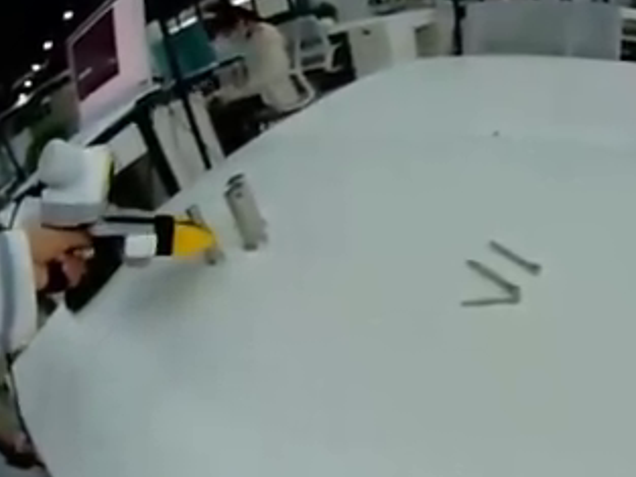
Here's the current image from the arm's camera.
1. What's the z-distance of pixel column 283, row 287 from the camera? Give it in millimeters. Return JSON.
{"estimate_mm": 366}
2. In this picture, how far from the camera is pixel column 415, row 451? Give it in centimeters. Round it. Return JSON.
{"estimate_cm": 20}
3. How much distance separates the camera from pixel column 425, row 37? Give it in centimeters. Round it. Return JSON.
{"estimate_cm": 351}
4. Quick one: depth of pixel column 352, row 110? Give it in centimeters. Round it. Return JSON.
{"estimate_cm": 79}
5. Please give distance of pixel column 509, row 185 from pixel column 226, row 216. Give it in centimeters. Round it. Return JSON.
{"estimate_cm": 34}
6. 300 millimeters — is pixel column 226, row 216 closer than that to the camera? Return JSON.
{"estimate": false}
